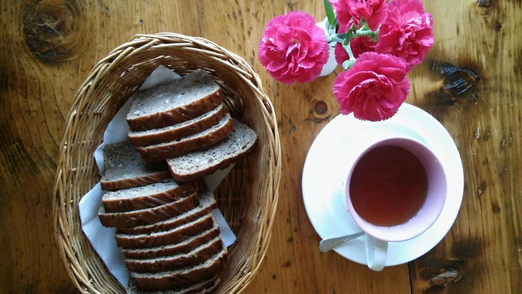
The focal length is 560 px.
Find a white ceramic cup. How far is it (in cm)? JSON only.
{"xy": [426, 210], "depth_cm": 48.8}
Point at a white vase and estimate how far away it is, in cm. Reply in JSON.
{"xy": [331, 55], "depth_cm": 52.4}
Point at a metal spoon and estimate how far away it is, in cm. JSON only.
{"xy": [337, 241], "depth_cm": 51.2}
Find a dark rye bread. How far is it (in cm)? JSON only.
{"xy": [178, 129], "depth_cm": 50.4}
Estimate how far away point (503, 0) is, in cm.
57.1
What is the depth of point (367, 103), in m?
0.424
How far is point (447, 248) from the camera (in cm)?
57.2
